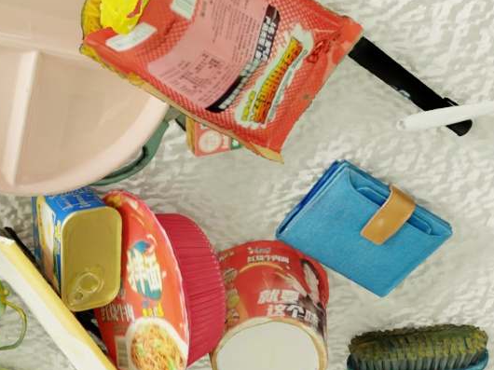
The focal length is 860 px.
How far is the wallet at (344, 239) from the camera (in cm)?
80.5
